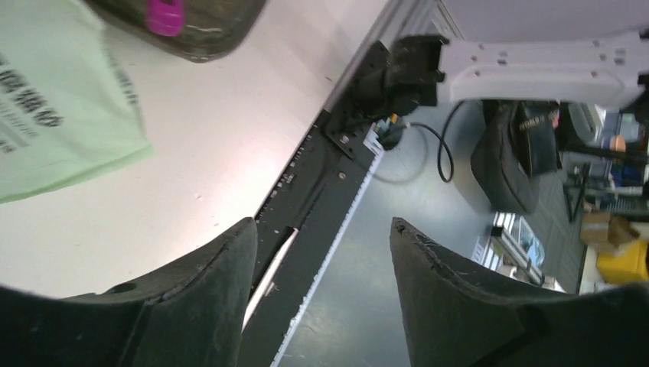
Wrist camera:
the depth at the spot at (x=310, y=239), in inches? approx. 17.9 inches
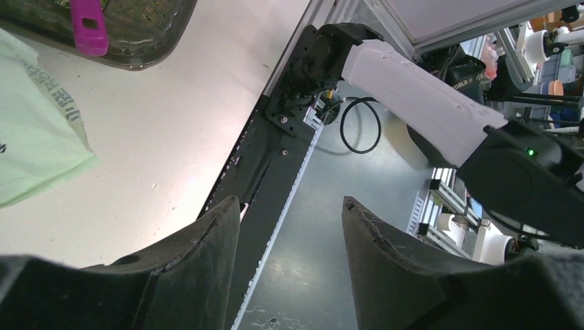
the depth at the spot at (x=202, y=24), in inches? approx. 16.5 inches
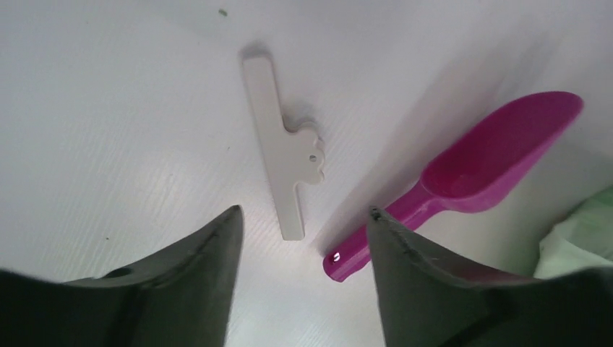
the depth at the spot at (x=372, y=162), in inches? approx. 10.1 inches
